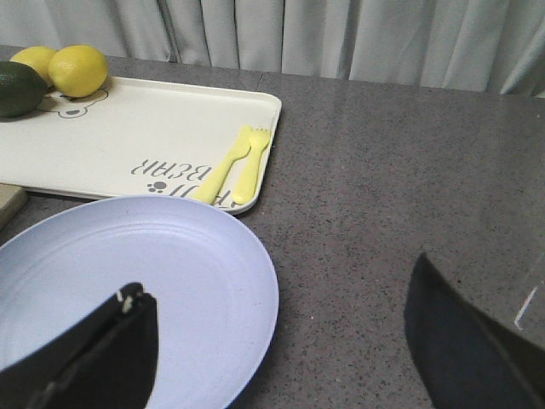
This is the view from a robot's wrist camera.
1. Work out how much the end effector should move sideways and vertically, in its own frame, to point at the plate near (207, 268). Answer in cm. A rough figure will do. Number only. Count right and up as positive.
(-6, -11)
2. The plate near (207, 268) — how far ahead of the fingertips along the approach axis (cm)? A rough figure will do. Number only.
21
